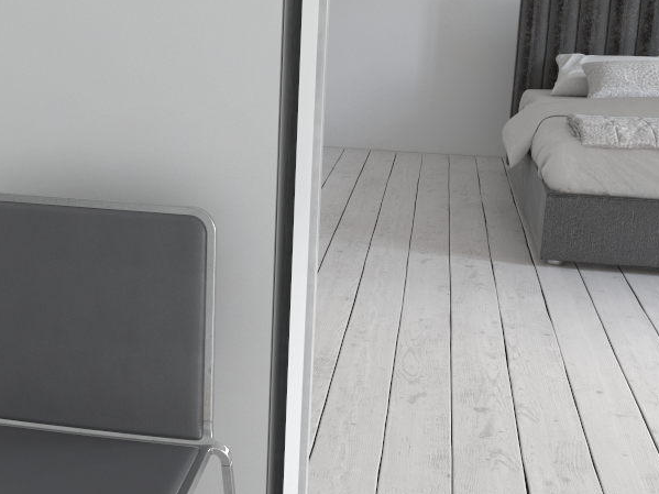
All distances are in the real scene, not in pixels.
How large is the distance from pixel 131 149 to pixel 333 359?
1.54m

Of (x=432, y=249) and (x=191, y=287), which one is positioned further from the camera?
(x=432, y=249)

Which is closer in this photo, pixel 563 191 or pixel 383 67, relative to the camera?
pixel 563 191

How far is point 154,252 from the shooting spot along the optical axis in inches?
60.1

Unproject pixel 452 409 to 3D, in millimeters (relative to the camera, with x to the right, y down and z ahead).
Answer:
(338, 449, 2744)

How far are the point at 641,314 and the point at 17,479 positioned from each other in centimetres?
273

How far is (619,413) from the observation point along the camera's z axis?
110 inches

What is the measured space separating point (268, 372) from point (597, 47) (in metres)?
4.64

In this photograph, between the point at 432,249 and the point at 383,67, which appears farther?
the point at 383,67

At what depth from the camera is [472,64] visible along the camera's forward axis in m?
6.40

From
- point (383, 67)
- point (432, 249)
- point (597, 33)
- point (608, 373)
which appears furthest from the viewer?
point (383, 67)

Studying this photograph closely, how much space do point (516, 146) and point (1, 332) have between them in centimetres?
355

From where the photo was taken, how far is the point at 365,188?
17.8 feet

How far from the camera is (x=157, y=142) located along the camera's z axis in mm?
1614

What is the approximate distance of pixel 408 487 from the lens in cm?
232

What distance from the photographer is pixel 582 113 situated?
464cm

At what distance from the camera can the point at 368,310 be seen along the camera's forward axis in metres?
3.48

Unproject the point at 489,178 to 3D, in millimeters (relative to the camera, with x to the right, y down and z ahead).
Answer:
(940, -405, 5841)

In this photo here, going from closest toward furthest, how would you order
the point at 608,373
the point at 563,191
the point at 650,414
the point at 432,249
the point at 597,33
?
the point at 650,414 < the point at 608,373 < the point at 563,191 < the point at 432,249 < the point at 597,33

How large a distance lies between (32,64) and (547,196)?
2.79 meters

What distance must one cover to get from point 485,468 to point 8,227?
1.38 m

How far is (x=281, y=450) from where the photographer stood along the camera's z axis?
6.27 feet

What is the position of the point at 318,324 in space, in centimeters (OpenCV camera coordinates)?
(-4, 26, 333)
